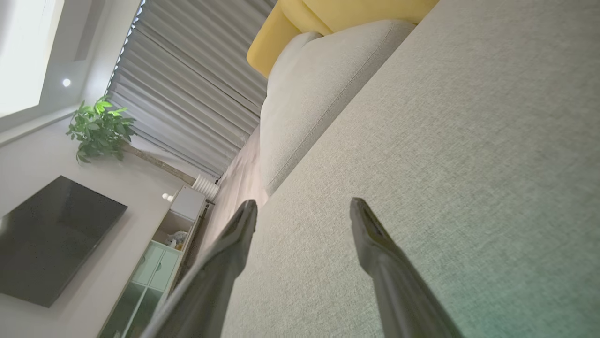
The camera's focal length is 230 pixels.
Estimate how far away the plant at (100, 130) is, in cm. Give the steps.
Real size: about 75.8 cm
Opposite edges: (83, 162), (113, 108)
Apparent size = sqrt((113 - 83)^2 + (162 - 108)^2) = 62 px
Distance = focal length * real size / apparent size = 230 * 75.8 / 62 = 281.2 cm
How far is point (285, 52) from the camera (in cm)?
217.0
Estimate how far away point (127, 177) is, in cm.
299.1
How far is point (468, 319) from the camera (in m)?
0.118
